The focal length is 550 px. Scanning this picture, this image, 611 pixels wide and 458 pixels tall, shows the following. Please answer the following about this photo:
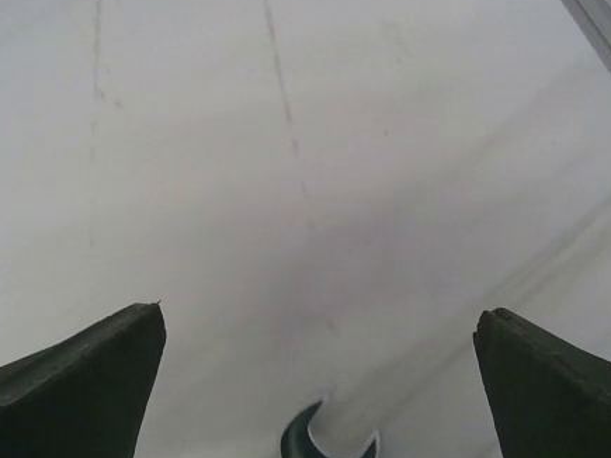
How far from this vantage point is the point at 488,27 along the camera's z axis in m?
0.318

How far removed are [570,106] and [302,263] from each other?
16.9 centimetres

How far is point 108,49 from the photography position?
11.85 inches

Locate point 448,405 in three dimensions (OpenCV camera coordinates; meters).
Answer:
(0.054, 0.066, 0.202)

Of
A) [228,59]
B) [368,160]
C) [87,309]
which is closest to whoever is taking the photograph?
[87,309]

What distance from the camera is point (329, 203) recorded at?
0.825 feet

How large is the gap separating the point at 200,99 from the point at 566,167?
0.606ft

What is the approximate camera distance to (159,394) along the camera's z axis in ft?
0.671

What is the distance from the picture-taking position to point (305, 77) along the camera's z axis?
293 millimetres

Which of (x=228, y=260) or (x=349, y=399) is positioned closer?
(x=349, y=399)

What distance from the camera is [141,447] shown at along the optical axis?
0.194 meters

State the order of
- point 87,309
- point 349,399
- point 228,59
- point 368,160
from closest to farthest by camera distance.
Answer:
point 349,399 → point 87,309 → point 368,160 → point 228,59

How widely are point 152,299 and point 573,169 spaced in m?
0.204

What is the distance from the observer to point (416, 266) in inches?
9.21

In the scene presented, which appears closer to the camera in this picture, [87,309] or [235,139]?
[87,309]

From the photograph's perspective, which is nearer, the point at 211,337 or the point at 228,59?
the point at 211,337

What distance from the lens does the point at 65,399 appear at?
3.73 inches

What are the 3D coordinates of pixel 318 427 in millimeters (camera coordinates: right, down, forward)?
(5, 71, 195)

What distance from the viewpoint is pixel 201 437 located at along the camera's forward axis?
7.70 inches

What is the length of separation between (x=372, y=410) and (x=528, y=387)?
0.098m

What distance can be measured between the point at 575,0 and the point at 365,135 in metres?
0.169

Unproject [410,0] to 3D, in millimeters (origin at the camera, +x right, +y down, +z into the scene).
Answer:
(62, -135, 328)

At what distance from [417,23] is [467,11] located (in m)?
0.032
